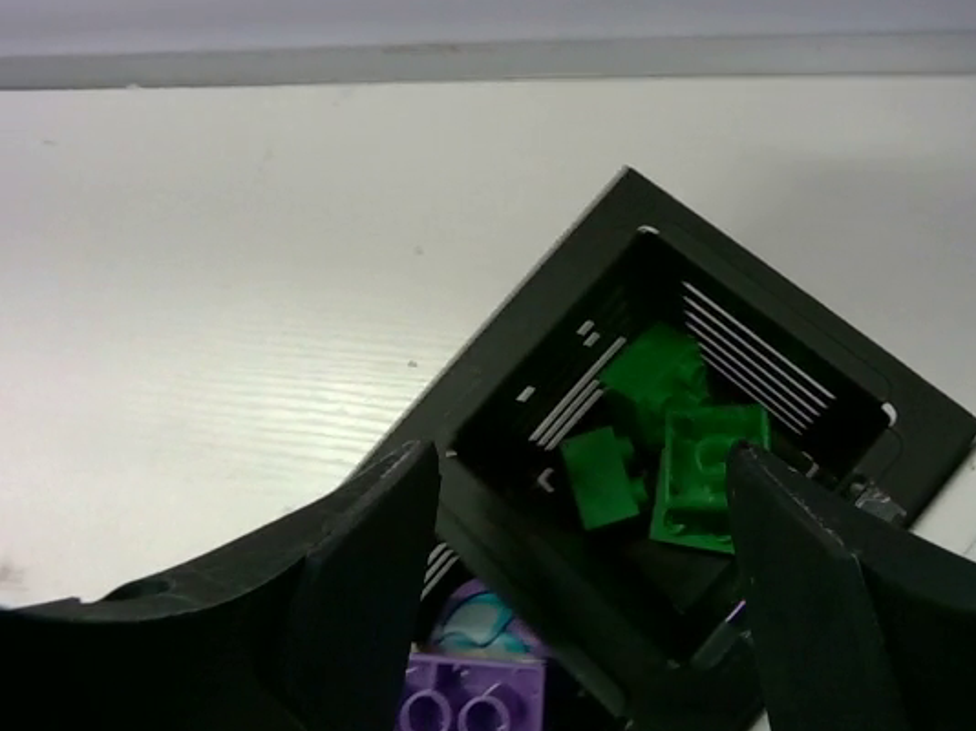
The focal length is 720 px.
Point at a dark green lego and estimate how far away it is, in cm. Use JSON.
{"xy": [598, 455], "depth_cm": 24.3}
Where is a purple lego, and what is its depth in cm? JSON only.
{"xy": [468, 724], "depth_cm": 18.7}
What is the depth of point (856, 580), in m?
0.078
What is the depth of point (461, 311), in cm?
32.7
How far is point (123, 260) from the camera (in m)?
0.363
